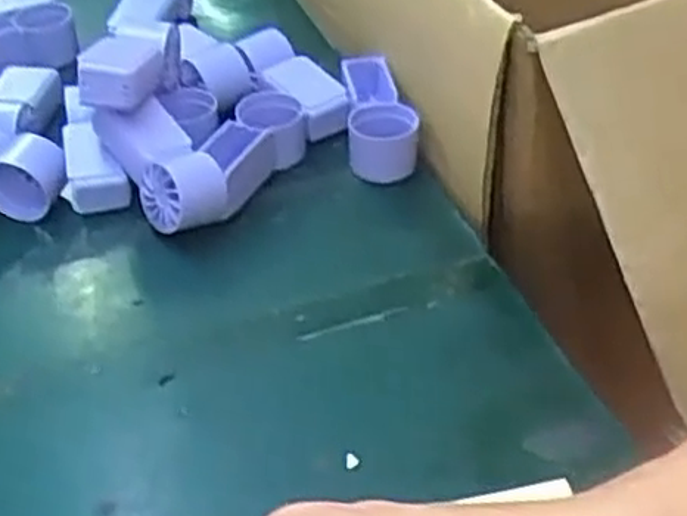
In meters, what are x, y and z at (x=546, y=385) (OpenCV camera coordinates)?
(0.092, 0.058, 0.447)

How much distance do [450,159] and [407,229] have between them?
5.5 centimetres

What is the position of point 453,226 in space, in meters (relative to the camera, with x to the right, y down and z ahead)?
(0.061, -0.017, 0.541)

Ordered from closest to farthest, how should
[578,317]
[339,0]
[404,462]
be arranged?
[404,462] < [578,317] < [339,0]

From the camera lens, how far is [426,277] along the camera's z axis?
0.512 metres

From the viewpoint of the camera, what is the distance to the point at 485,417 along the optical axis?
432mm

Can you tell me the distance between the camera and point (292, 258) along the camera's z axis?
52.8 centimetres

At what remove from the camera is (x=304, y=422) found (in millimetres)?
438

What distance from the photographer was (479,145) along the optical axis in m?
0.531

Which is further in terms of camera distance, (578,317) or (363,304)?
(578,317)

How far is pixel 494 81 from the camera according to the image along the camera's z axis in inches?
19.78

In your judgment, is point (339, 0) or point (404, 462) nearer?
point (404, 462)

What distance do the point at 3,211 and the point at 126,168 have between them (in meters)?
0.080

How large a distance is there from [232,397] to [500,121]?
0.201m

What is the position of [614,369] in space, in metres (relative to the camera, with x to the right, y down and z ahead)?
(0.172, 0.071, 0.626)

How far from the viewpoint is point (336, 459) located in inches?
16.47

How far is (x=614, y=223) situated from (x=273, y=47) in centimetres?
27.0

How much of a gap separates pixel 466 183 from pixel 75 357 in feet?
0.769

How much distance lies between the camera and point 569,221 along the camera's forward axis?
57.4 centimetres

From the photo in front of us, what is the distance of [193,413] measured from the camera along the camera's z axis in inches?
17.48

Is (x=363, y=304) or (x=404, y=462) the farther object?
(x=363, y=304)

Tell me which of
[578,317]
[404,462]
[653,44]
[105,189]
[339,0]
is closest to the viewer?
[404,462]

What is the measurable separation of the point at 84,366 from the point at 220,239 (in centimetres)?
11.2
